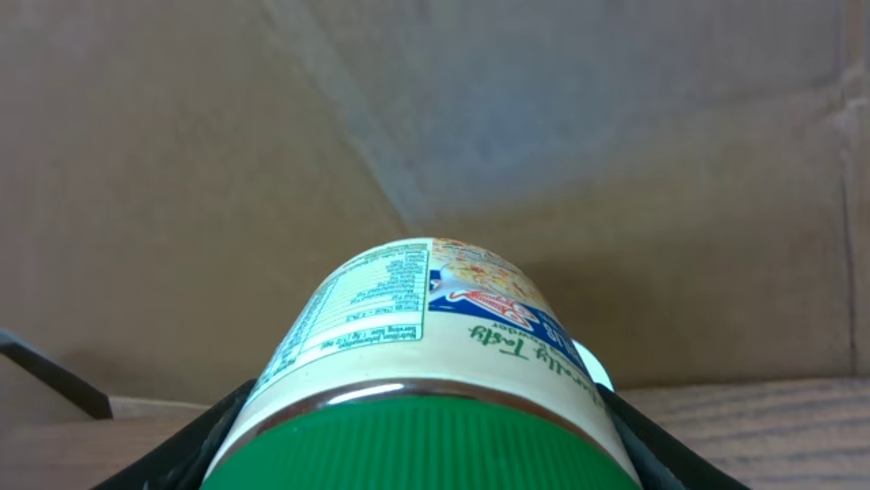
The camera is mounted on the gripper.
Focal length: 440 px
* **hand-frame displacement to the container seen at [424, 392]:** left 0 mm; up 28 mm; back 26 mm
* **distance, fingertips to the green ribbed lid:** 43 mm
